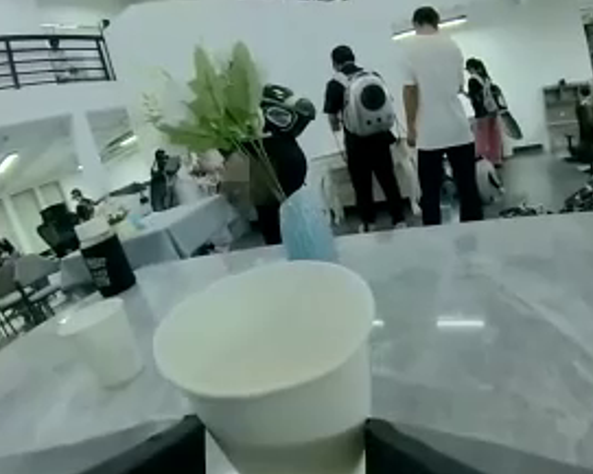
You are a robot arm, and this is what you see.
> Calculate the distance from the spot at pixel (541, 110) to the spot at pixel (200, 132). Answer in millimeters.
5529 mm
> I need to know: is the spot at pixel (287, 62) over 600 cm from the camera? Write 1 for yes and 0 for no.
0
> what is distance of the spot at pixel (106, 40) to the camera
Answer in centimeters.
394.7 cm
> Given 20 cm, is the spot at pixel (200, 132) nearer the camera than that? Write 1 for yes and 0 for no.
0
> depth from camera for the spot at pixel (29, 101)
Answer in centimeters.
335.7 cm
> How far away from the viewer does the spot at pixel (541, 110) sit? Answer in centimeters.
408.2 cm
